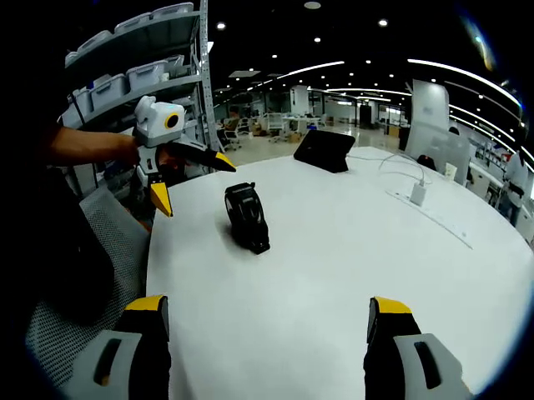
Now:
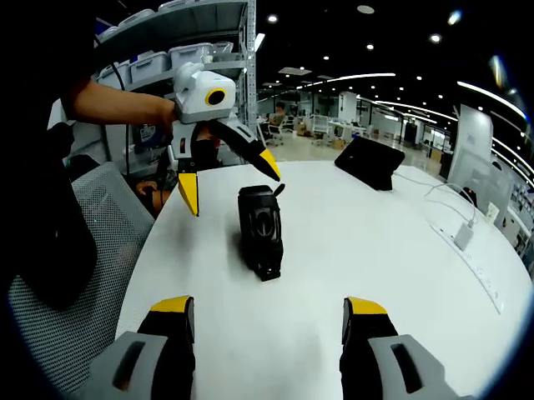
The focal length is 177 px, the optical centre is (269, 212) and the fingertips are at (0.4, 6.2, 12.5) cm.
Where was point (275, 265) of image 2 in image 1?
[264, 239]
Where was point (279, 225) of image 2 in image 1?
[261, 209]
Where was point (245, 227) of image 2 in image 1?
[235, 217]
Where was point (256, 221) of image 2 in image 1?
[245, 208]
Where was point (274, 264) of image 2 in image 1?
[264, 239]
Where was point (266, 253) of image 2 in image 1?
[256, 233]
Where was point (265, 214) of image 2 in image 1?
[250, 202]
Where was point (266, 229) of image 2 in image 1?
[253, 213]
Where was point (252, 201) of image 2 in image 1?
[239, 194]
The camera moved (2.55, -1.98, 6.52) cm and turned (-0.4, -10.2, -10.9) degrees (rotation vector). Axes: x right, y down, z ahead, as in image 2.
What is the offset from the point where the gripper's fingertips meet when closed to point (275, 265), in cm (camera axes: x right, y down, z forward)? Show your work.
In image 1: (264, 239)
Lens distortion: small
Without the rotation = (264, 239) rotated by (0.4, 10.2, 10.9) degrees = (291, 240)
Shift in y = 240 - 265 = -25 px
Pixels from centre = 240 - 212 = 28 px
Depth = (focal length * move down - pixels from centre * move ahead) / shift = (177 * (-1.98) - 28 * 6.52) / (-25) = (-350.46 - 182.56) / (-25) = -533.02 / (-25) = 21.3 cm
Right of the camera ≈ 0.7 cm
Down from the camera ≈ 6.6 cm
Offset = (right, down, depth) - fingertips = (0.7, 6.6, 21.3) - (0.4, 6.2, 12.5) = (0.3, 0.4, 8.8) cm
Between the fingers? no
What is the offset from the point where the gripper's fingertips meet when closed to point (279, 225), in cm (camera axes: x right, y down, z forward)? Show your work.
In image 1: (261, 209)
Lens distortion: small
Without the rotation = (261, 209) rotated by (0.4, 10.2, 10.9) degrees = (293, 209)
Shift in y = 209 - 225 = -16 px
Pixels from centre = 209 - 212 = -3 px
Depth = (focal length * move down - pixels from centre * move ahead) / shift = (177 * (-1.98) - (-3) * 6.52) / (-16) = (-350.46 - (-19.56)) / (-16) = -330.9 / (-16) = 20.7 cm
Right of the camera = (x - centre x) * depth / focal length = (279 - 269) * 20.7 / 177 = 1.2 cm
Down from the camera = (y - centre y) * depth / focal length = (225 - 212) * 20.7 / 177 = 1.5 cm
Offset = (right, down, depth) - fingertips = (1.2, 1.5, 20.7) - (0.4, 6.2, 12.5) = (0.8, -4.7, 8.2) cm
Between the fingers? no
